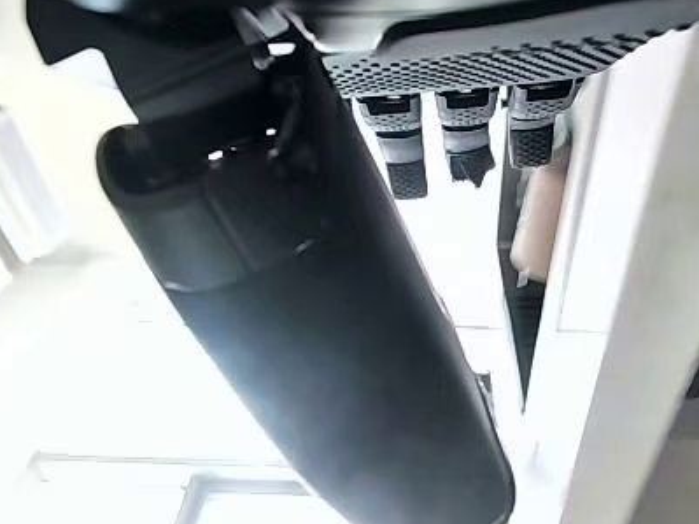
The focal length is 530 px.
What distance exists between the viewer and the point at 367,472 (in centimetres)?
7.5

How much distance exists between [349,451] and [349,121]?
44mm

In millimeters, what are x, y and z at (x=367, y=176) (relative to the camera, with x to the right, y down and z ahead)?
(2, -10, 63)

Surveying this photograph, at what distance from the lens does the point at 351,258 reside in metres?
0.063

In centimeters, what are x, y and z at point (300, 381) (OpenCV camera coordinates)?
(-0.6, 1.5, 6.8)

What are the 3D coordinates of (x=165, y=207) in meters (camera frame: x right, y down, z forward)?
(-0.019, -0.006, 0.057)

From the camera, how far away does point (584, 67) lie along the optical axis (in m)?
0.073

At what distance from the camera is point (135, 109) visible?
5.6 centimetres

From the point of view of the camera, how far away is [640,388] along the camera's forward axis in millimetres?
291

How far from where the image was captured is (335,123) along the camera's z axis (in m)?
0.060

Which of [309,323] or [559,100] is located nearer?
[309,323]

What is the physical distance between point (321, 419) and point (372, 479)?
1.3 cm

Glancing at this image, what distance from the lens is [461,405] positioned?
2.94 inches

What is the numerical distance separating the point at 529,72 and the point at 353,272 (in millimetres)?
43

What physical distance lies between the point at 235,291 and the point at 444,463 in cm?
3.9

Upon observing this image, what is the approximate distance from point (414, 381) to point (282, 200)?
0.098 feet

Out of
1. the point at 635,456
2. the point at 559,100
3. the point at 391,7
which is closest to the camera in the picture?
the point at 391,7

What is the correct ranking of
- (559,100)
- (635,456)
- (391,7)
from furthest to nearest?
1. (635,456)
2. (559,100)
3. (391,7)

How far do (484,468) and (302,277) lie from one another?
4.3cm

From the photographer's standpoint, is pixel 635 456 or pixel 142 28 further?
pixel 635 456

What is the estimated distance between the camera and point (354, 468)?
0.246 ft

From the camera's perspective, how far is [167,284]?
0.063 metres
